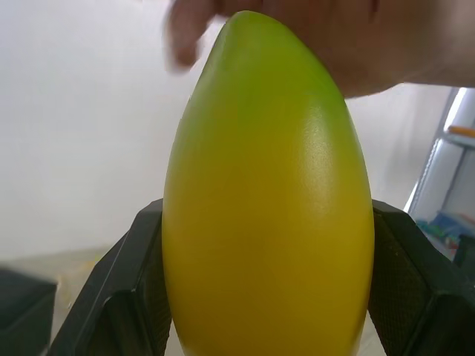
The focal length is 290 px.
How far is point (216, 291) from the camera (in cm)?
6.0
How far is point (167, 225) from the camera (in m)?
0.07
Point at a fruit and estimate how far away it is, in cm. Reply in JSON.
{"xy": [268, 233], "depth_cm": 5.8}
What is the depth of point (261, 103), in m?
0.06
